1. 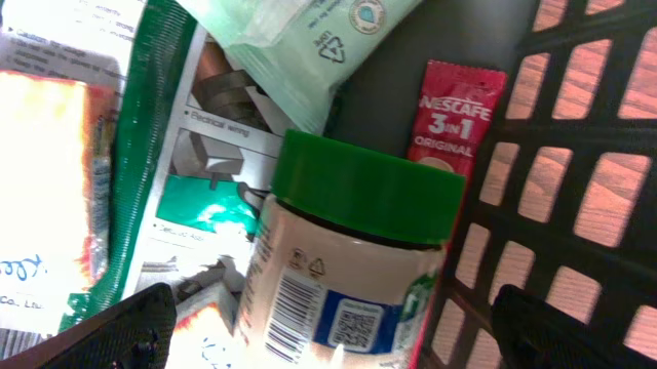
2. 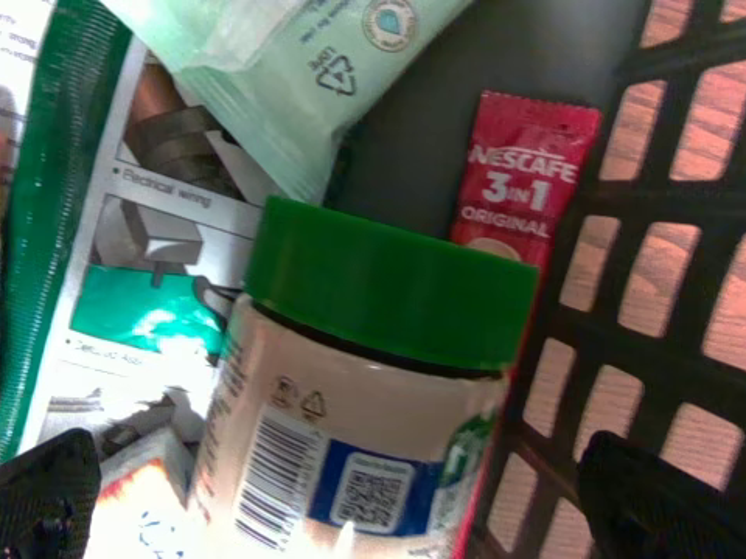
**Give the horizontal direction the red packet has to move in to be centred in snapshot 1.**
Left.

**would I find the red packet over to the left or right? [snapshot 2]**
Right.

